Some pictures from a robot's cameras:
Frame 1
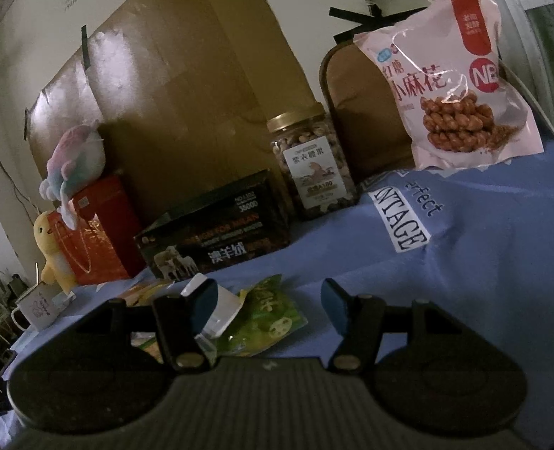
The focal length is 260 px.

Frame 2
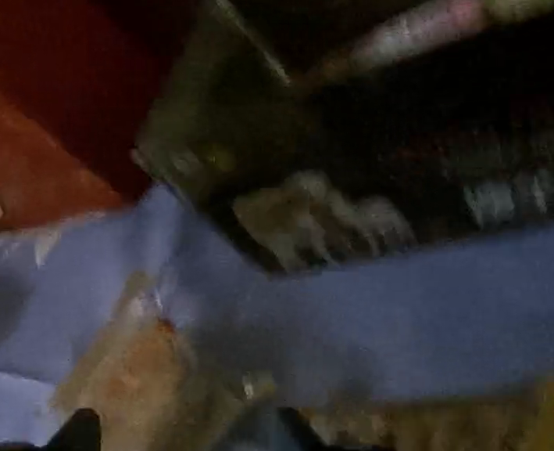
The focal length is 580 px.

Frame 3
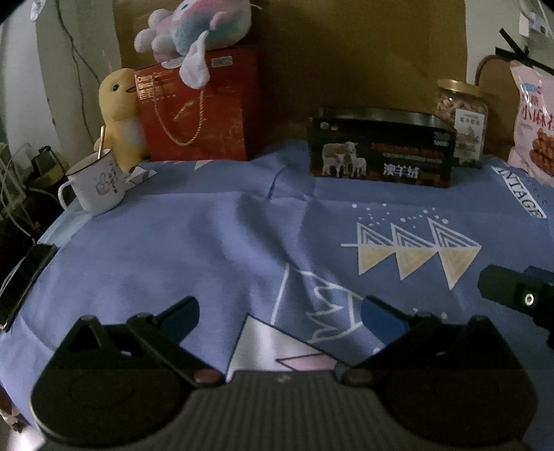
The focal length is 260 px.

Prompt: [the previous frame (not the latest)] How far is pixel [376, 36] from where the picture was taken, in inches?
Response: 6.1

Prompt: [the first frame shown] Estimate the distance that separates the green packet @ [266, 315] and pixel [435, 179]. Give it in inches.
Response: 9.5

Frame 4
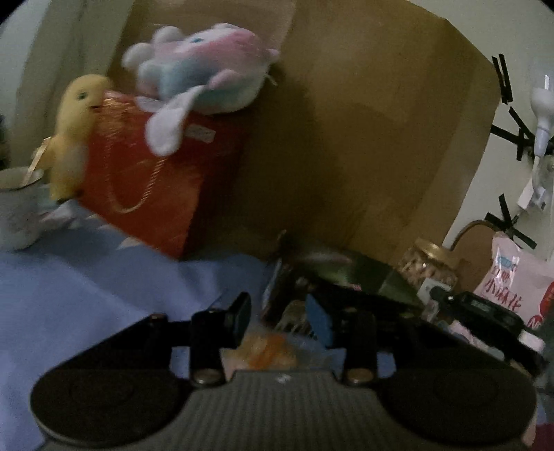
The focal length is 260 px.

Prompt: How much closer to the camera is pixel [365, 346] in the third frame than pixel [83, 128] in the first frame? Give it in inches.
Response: 9.4

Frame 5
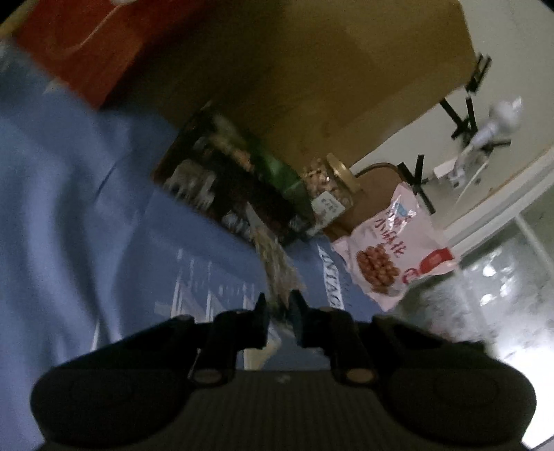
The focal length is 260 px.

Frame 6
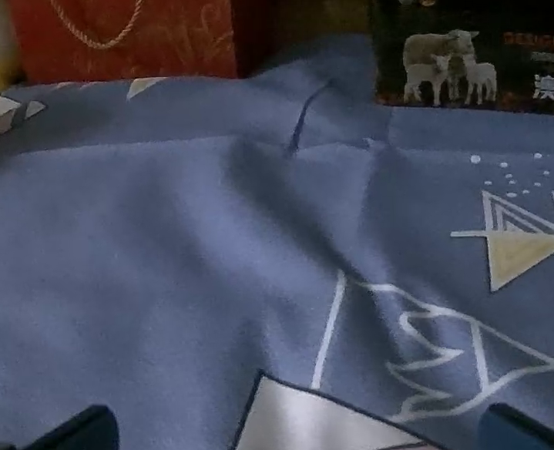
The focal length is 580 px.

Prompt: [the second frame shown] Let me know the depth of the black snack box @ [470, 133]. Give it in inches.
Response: 6.2

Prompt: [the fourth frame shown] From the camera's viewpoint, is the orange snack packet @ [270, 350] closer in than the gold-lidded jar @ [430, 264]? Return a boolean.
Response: True

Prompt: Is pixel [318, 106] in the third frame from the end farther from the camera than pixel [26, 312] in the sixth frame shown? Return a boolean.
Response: True

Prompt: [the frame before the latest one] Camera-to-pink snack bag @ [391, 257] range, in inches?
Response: 20.4

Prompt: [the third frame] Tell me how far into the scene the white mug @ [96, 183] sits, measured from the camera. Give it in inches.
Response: 11.9

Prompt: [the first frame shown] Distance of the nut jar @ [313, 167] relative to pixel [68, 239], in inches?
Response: 20.3

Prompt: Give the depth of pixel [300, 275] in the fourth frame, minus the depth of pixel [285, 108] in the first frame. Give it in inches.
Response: -5.7

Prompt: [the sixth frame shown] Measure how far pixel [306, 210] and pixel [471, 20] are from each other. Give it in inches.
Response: 6.3

